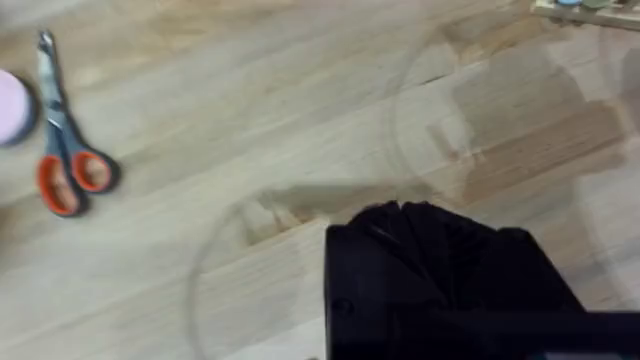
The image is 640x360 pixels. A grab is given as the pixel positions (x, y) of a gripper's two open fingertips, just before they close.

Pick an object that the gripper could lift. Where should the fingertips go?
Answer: [[37, 147], [87, 123]]

